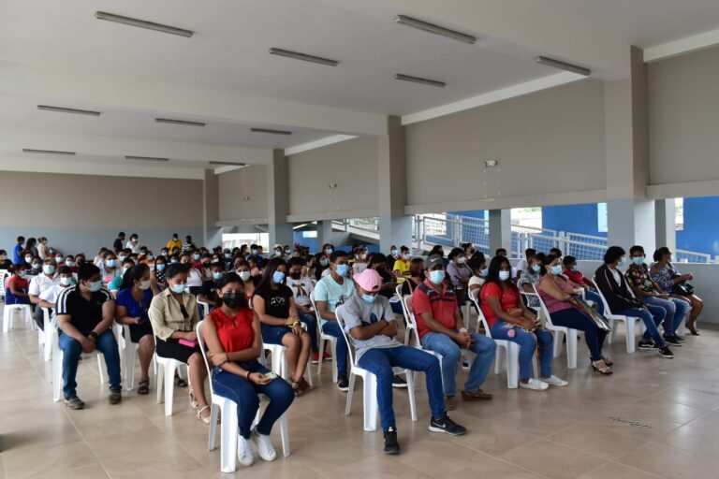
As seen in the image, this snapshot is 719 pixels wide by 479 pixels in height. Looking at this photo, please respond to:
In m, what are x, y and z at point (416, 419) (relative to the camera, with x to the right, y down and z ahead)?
(0.40, 1.26, 3.78)

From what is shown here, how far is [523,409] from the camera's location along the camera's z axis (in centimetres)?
397

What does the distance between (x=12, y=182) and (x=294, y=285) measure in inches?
544

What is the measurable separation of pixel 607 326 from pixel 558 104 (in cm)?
486

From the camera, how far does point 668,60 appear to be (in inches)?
301

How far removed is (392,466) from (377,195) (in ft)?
31.6

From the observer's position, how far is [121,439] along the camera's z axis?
351cm

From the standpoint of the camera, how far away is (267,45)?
7.25 m

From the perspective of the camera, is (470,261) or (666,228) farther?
(666,228)

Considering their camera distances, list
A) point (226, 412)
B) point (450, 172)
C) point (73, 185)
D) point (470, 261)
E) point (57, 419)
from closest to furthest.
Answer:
point (226, 412)
point (57, 419)
point (470, 261)
point (450, 172)
point (73, 185)

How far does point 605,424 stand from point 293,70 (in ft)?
21.9

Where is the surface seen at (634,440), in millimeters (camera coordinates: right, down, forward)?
(1695, 1239, 3336)

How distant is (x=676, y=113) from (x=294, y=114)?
20.8ft

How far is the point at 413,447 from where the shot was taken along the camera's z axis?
330cm

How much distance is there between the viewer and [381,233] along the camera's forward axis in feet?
38.9

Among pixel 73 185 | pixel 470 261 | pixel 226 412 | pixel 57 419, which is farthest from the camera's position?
pixel 73 185

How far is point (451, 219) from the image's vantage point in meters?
13.8

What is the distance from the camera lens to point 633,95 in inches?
300

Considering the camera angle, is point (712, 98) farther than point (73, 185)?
No

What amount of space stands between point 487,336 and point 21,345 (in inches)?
223

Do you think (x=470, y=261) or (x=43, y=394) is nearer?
(x=43, y=394)

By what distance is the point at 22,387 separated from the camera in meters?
4.74

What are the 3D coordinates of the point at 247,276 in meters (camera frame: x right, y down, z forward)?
(-1.14, 0.38, 5.49)
